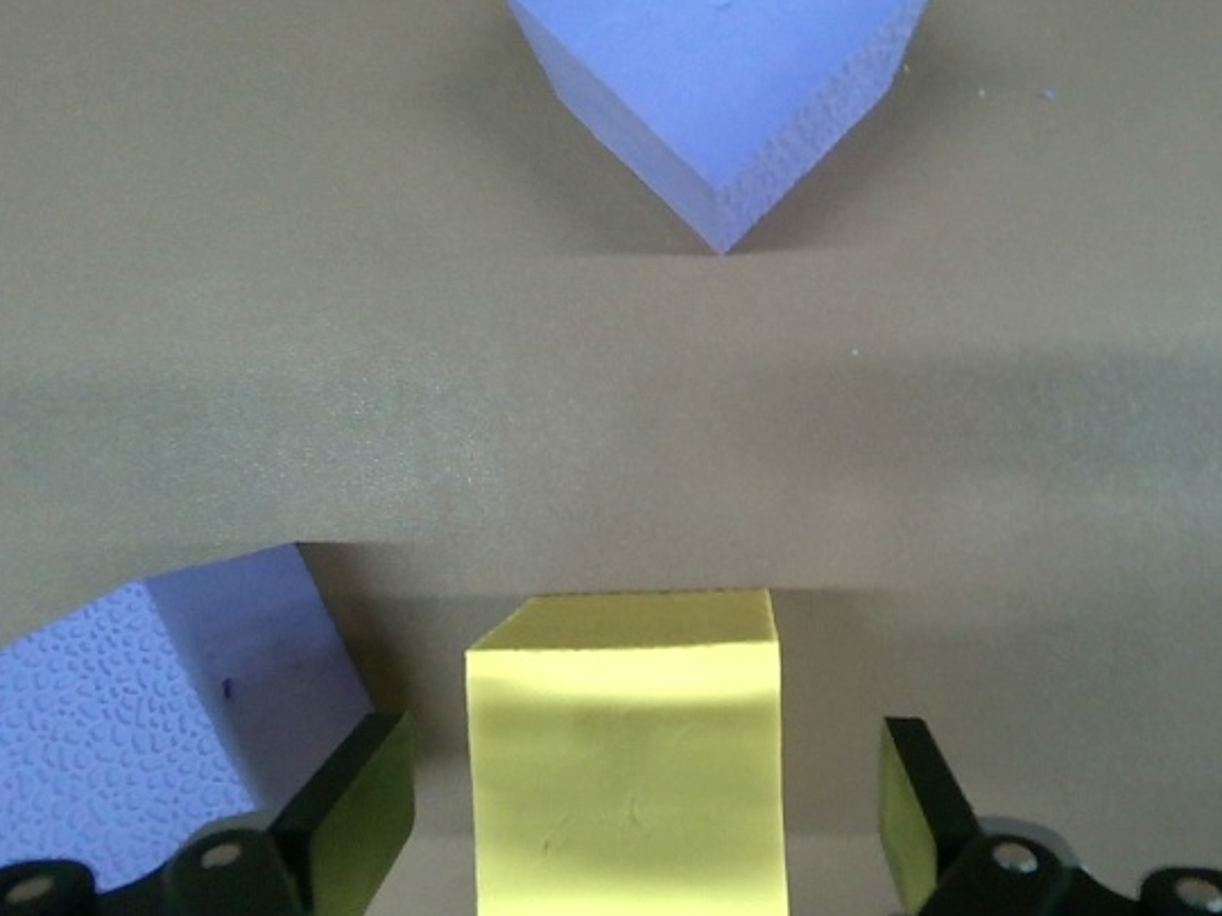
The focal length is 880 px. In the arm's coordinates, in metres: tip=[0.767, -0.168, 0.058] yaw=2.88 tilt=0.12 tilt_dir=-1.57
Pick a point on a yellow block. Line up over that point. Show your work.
Yellow block: pixel (627, 785)
Spot straight below the gripper: (644, 772)
Gap right in the picture ~ -0.003 m
Gap up in the picture ~ -0.003 m
Picture right, in the arm's axes = (cos(yaw), sin(yaw)) = (cos(2.88), sin(2.88)) = (-0.966, 0.259)
Picture up, in the arm's axes = (-sin(yaw), cos(yaw)) = (-0.259, -0.966)
Move = gap right * picture right + gap up * picture up = -0.003 * (-0.966, 0.259) + (-0.003) * (-0.259, -0.966) = (0.004, 0.002) m
New position = tip + move = (0.767, -0.168) + (0.004, 0.002) = (0.771, -0.166) m
Length of the move = sqrt(0.004**2 + 0.002**2) = 0.004 m
Already lined up (within 0.02 m)? 0.004 < 0.02, so yes
